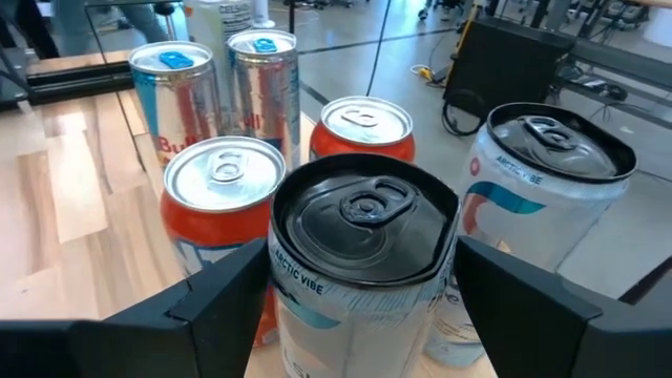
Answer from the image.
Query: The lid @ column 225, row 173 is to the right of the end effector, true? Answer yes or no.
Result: no
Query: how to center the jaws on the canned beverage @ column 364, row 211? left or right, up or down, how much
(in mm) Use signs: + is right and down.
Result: (-2, -19)
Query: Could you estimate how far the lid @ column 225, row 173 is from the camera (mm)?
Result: 156
